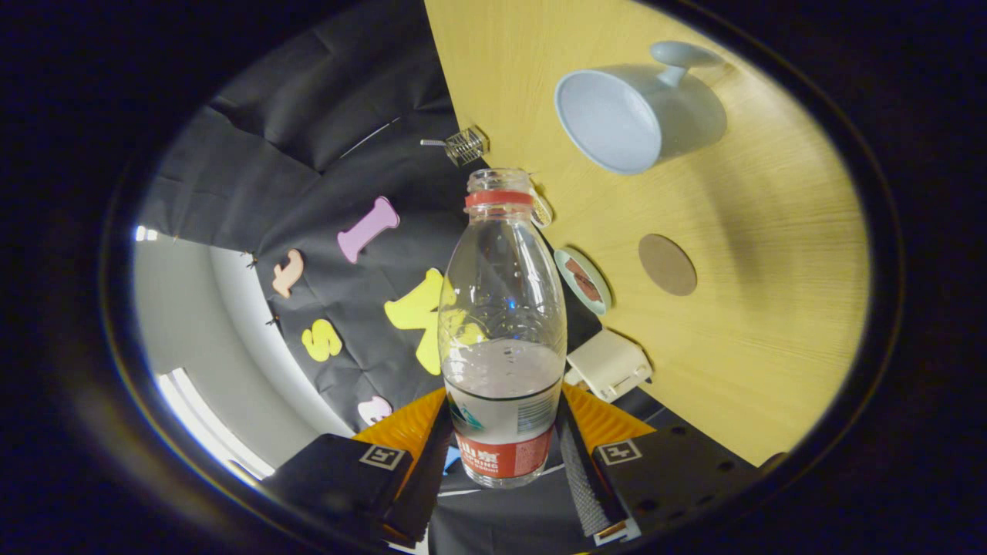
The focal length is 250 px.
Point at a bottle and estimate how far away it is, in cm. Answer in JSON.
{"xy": [502, 305], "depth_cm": 9.3}
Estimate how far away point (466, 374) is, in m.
0.096
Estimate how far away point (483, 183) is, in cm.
9.8
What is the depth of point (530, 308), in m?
0.094
